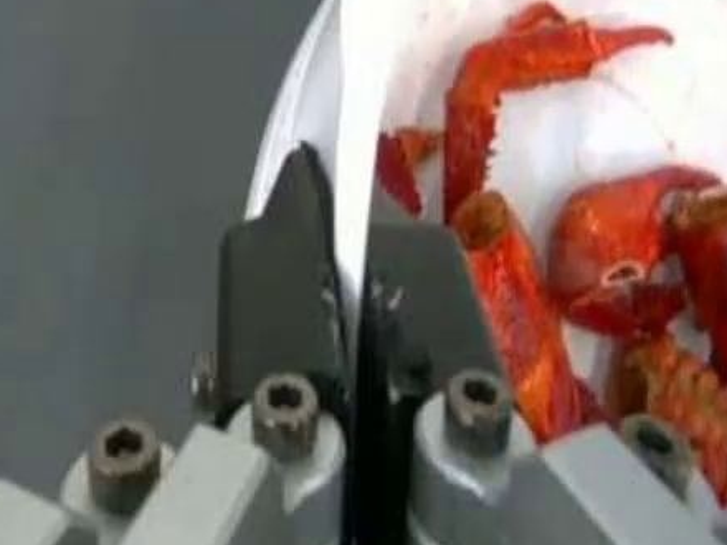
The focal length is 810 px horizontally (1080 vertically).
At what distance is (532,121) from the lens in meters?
0.230

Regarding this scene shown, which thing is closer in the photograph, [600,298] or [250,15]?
[600,298]

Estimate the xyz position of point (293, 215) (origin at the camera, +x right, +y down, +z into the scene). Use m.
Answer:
(-0.011, -0.007, 0.124)

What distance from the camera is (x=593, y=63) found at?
23.0 cm

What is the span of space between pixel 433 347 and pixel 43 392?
17.9 cm

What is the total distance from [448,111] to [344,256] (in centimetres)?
10.2

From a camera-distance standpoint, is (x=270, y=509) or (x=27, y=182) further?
(x=27, y=182)

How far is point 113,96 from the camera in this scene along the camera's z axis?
0.924 feet

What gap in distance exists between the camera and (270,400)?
9.7cm

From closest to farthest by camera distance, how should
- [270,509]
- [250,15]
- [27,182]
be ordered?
1. [270,509]
2. [27,182]
3. [250,15]

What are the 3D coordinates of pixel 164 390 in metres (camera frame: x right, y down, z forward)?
(-0.066, 0.029, 0.262)

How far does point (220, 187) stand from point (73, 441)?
0.084m

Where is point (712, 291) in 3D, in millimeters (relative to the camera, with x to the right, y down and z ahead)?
(91, 3, 225)

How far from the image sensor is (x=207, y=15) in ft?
0.994

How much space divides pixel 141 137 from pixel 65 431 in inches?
3.27

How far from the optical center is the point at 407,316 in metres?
0.114

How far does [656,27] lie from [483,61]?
6.2 centimetres

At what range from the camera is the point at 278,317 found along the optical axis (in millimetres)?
108

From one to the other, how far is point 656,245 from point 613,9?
0.173 feet

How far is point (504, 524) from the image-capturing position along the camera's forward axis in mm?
95

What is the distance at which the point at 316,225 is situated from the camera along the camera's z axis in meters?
0.123

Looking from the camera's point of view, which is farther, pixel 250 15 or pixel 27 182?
pixel 250 15

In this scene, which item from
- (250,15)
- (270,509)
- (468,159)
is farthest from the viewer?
(250,15)
